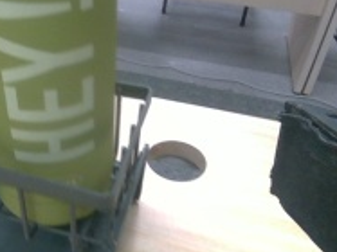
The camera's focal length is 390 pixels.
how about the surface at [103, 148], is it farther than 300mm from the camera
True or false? false
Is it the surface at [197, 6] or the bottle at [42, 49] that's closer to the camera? bottle at [42, 49]
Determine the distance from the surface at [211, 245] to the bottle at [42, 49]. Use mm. 193
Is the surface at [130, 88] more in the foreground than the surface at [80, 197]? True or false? false
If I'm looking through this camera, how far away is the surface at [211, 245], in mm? 284
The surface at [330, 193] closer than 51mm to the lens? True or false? false
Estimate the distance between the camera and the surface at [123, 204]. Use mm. 247
